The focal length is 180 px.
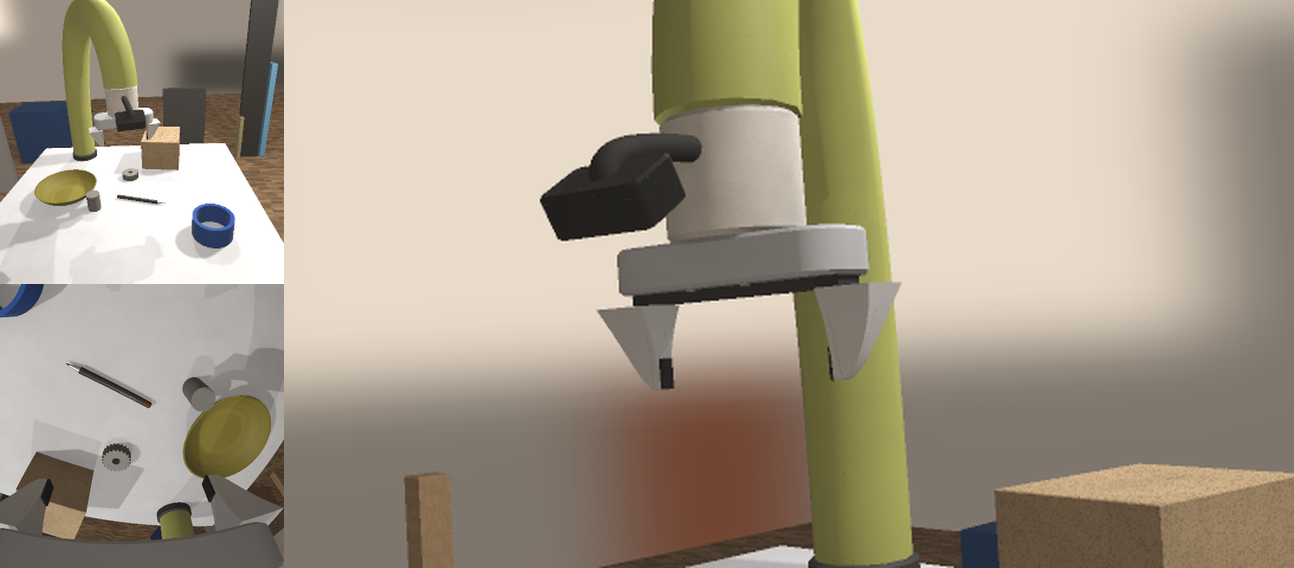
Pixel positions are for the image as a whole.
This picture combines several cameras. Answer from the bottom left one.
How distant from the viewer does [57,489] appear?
0.270 meters

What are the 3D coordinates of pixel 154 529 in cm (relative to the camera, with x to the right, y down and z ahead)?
(18.2, 134.7, 215.9)

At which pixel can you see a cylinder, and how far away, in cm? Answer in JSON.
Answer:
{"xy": [198, 394], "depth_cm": 23.0}

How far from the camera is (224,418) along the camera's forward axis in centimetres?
29.9

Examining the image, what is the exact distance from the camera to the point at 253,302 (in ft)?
0.664

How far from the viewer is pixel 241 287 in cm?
19.1

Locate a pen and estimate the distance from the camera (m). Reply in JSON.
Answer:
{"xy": [111, 385], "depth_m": 0.251}

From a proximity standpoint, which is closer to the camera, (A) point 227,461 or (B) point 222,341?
(B) point 222,341

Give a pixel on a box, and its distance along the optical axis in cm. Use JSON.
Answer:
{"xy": [64, 493], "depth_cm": 27.2}

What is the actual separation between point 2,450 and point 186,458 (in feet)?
1.208

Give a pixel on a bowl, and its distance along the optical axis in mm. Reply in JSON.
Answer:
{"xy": [227, 436], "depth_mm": 321}

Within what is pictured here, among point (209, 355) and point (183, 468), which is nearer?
point (209, 355)

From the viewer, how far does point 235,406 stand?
0.284 metres

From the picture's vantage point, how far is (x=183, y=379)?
26.4 centimetres

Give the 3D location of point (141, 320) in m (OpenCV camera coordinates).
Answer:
(0.002, -0.140, 0.216)

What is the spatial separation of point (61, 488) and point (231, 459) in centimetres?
32.2

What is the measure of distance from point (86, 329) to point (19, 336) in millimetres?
104

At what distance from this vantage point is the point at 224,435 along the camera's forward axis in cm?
31.9

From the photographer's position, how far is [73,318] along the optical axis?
0.674ft

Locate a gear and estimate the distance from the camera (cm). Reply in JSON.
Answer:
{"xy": [116, 453], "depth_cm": 30.3}

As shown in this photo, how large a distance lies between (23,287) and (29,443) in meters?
0.271

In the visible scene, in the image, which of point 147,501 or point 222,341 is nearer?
point 222,341
